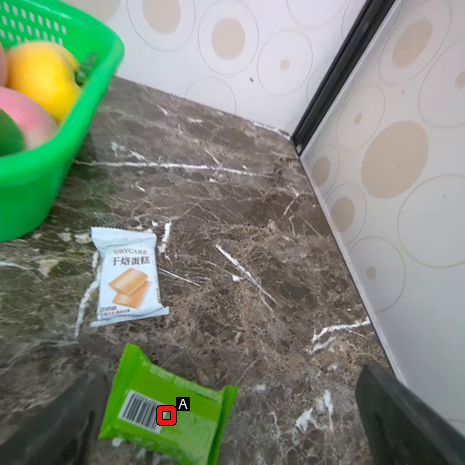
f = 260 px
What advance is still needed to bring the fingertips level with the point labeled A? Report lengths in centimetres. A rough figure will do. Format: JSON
{"answer_cm": 3}
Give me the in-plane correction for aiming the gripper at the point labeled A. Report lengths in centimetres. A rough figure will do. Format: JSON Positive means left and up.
{"left_cm": 4, "up_cm": -8}
